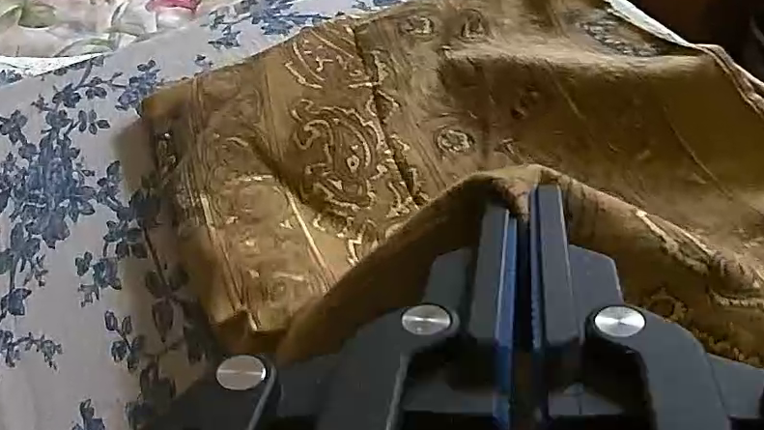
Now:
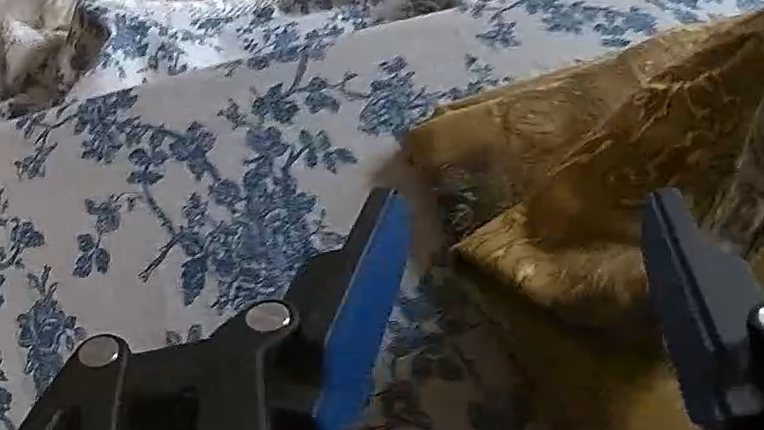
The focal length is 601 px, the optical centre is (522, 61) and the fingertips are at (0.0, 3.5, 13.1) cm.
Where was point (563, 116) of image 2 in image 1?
[238, 79]
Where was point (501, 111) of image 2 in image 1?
[198, 80]
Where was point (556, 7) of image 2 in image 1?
[275, 17]
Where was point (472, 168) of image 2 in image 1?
[173, 118]
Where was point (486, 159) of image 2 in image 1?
[181, 111]
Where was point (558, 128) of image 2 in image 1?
[232, 86]
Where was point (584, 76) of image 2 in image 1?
[262, 54]
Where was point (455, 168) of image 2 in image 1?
[163, 119]
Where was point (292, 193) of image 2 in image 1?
[67, 148]
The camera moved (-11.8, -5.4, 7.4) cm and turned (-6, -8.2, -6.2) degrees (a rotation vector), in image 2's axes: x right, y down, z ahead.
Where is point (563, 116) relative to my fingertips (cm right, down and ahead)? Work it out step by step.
Match in image 1: (238, 79)
Lens distortion: too large to triangulate
Estimated depth: about 21.9 cm
Right of the camera = (x - centre x) * depth / focal length = (563 - 522) * 21.9 / 601 = 1.5 cm
Down from the camera = (y - centre y) * depth / focal length = (116 - 61) * 21.9 / 601 = 2.0 cm
From the fingertips = (right, down, depth) - fingertips = (1.5, 2.0, 21.9) - (0.0, 3.5, 13.1) = (1.5, -1.5, 8.8) cm
Between the fingers? no
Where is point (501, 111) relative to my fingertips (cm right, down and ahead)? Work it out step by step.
Match in image 1: (198, 80)
Lens distortion: too large to triangulate
Estimated depth: about 22.4 cm
Right of the camera = (x - centre x) * depth / focal length = (501 - 522) * 22.4 / 601 = -0.8 cm
Down from the camera = (y - centre y) * depth / focal length = (111 - 61) * 22.4 / 601 = 1.9 cm
From the fingertips = (right, down, depth) - fingertips = (-0.8, 1.9, 22.4) - (0.0, 3.5, 13.1) = (-0.8, -1.6, 9.3) cm
Between the fingers? no
